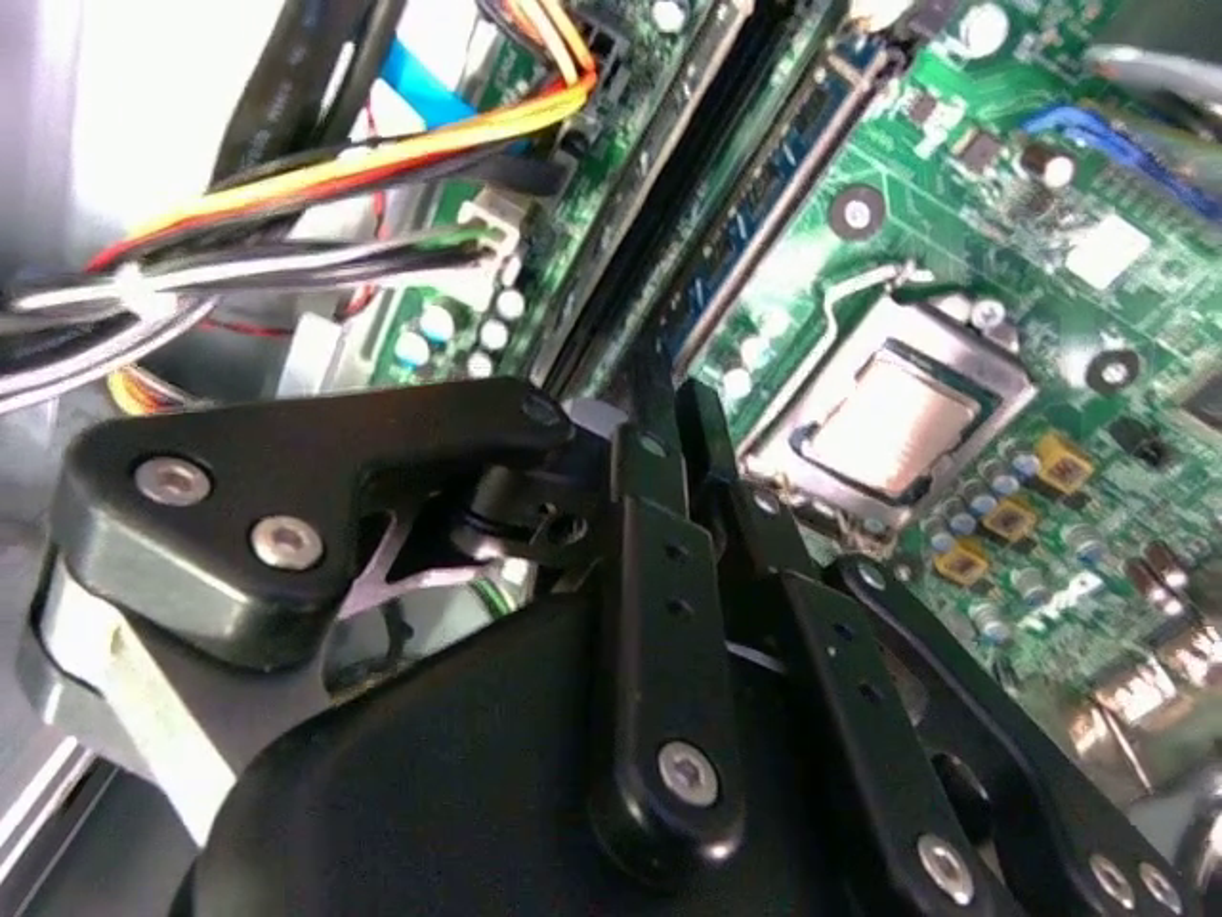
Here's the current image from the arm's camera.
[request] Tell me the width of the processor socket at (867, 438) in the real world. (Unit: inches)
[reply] From the image, the width of the processor socket at (867, 438) is estimated at 2.3 in.
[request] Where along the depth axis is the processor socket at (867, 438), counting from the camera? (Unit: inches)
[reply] From the lens, the processor socket at (867, 438) is about 7.3 in away.
